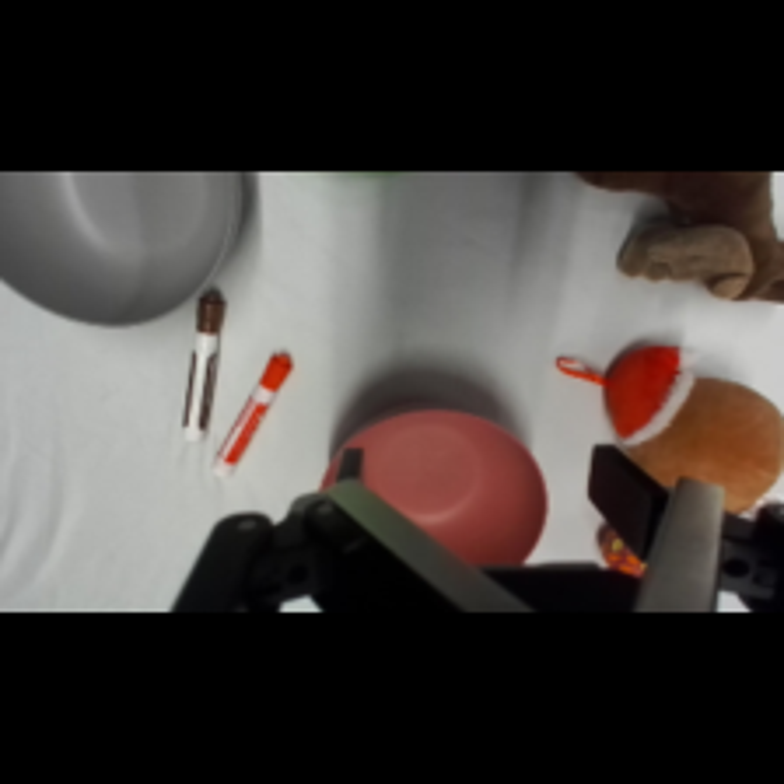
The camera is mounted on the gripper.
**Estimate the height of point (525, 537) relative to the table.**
It's 48mm up.

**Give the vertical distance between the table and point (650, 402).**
It's 41mm up.

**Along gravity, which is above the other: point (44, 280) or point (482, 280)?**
It's point (44, 280).

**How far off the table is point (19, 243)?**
It's 38mm up.

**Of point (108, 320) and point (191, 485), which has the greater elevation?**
Point (108, 320) is higher.

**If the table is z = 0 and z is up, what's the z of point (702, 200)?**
Its height is 43mm.

